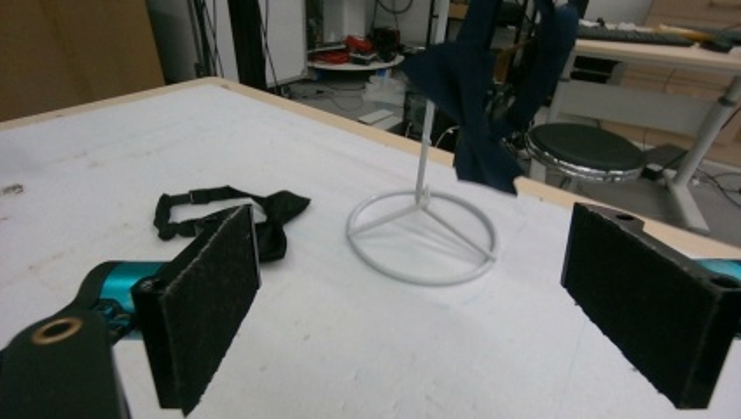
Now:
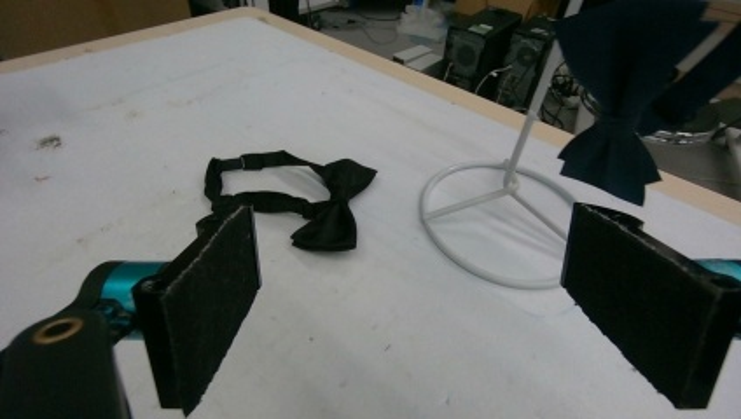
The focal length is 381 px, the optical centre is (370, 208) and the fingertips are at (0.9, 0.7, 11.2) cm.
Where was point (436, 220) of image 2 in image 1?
[359, 236]
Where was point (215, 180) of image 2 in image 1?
[164, 212]
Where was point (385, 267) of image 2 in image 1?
[311, 275]
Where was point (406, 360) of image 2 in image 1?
[322, 346]
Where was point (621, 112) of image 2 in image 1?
[466, 121]
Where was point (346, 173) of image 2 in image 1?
[283, 201]
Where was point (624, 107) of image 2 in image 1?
[466, 116]
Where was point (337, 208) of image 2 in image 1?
[271, 228]
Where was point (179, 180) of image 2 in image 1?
[131, 215]
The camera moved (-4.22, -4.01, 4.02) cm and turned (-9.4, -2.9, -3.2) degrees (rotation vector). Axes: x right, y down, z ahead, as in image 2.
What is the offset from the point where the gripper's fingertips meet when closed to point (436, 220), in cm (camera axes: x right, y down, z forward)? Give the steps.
Match in image 1: (359, 236)
Lens distortion: small
With the camera's turn undone = (359, 236) rotated by (9.4, 2.9, 3.2) degrees = (379, 173)
Disparity in x = 379 - 436 = -57 px
Pixels from centre = 379 - 370 = 9 px
Depth = (focal length × move right - pixels from centre × move ahead) / disparity = (381 × (-4.22) - 9 × 4.02) / (-57) = (-1607.82 - 36.18) / (-57) = -1644 / (-57) = 28.8 cm
Right of the camera = (x - centre x) × depth / focal length = (436 - 370) × 28.8 / 381 = 5.0 cm
Down from the camera = (y - centre y) × depth / focal length = (220 - 208) × 28.8 / 381 = 0.9 cm
Offset = (right, down, depth) - fingertips = (5.0, 0.9, 28.8) - (0.9, 0.7, 11.2) = (4.1, 0.2, 17.6) cm
Between the fingers? no
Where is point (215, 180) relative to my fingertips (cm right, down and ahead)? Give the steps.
Match in image 1: (164, 212)
Lens distortion: small
With the camera's turn undone = (164, 212) rotated by (9.4, 2.9, 3.2) degrees = (187, 139)
Disparity in y = 139 - 180 = -41 px
Pixels from centre = 139 - 208 = -69 px
Depth = (focal length × move down - pixels from centre × move ahead) / disparity = (381 × (-4.01) - (-69) × 4.02) / (-41) = (-1527.81 - (-277.38)) / (-41) = -1250.43 / (-41) = 30.5 cm
Right of the camera = (x - centre x) × depth / focal length = (215 - 370) × 30.5 / 381 = -12.4 cm
Down from the camera = (y - centre y) × depth / focal length = (180 - 208) × 30.5 / 381 = -2.2 cm
Offset = (right, down, depth) - fingertips = (-12.4, -2.2, 30.5) - (0.9, 0.7, 11.2) = (-13.3, -2.9, 19.3) cm
Between the fingers? no
